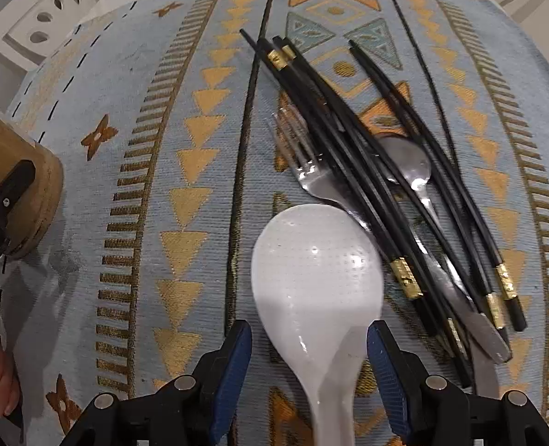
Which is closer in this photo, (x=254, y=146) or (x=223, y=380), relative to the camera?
(x=223, y=380)

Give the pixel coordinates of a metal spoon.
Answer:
(409, 164)

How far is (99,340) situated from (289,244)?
129 millimetres

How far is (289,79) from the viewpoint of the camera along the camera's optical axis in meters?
0.161

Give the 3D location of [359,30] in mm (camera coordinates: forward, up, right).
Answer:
(203, 174, 69)

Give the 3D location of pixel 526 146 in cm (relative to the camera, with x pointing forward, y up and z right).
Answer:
(14.8, 6.6, 18.7)

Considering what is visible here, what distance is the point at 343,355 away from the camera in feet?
0.369

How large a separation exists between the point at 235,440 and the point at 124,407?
0.077 metres

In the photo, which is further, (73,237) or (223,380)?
(73,237)

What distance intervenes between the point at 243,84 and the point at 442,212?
0.157 m

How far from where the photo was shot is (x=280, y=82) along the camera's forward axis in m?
0.166

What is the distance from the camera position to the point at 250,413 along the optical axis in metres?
0.117

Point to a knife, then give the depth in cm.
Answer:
(488, 334), 10.6 cm

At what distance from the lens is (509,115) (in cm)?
15.9

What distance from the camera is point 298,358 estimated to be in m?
0.113

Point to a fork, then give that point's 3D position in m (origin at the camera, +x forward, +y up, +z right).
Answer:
[308, 176], at (0.154, 0.025, 0.018)

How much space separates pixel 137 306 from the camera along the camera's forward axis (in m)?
0.143

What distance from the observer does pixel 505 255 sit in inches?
4.94

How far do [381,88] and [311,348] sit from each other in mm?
171

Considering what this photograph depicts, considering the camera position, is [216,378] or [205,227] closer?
[216,378]
